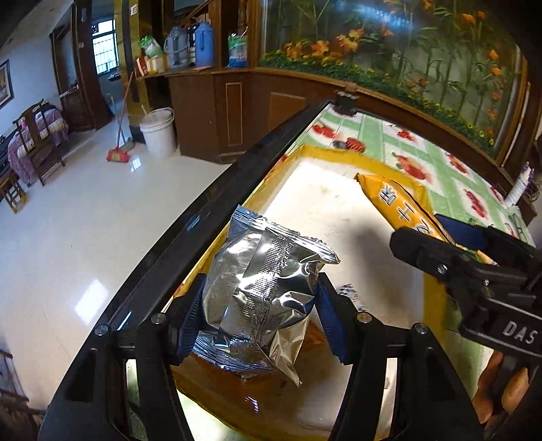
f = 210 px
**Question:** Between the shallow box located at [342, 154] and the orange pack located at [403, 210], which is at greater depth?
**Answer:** The shallow box

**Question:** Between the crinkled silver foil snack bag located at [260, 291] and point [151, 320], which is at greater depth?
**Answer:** The crinkled silver foil snack bag located at [260, 291]

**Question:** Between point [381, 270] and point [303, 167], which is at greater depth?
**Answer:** Point [303, 167]

